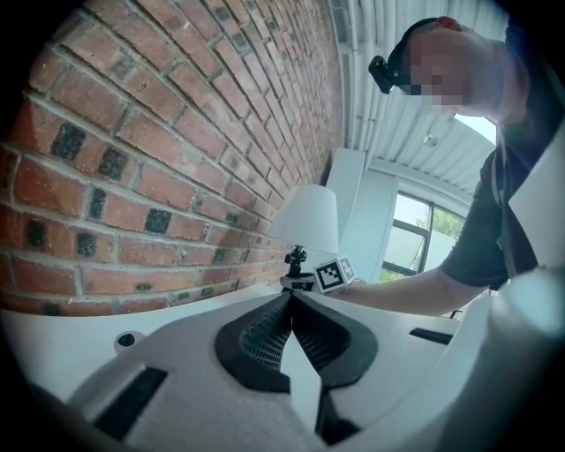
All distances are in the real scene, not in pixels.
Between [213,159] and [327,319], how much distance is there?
311 mm

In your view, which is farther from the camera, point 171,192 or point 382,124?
point 382,124

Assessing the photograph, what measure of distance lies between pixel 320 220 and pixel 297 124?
44.4 centimetres

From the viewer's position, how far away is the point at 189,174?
0.672 ft

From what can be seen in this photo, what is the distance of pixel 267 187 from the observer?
0.45 metres

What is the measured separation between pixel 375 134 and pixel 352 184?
1024 millimetres

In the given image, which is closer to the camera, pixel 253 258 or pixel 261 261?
pixel 253 258

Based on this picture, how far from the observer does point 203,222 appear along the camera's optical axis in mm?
266

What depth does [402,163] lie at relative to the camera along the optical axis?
6.206 ft

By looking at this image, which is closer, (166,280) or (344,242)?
(166,280)

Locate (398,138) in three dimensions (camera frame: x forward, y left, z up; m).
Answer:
(1.460, -1.725, 1.368)

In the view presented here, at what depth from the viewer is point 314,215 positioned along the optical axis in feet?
1.07

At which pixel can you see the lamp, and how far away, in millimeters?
[306, 222], 320 millimeters

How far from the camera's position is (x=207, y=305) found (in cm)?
28.1

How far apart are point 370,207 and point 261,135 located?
2288mm

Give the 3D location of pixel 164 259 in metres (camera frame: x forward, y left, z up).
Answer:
(0.199, 0.232, -0.062)

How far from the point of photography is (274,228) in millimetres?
344

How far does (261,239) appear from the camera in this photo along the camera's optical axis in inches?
20.57
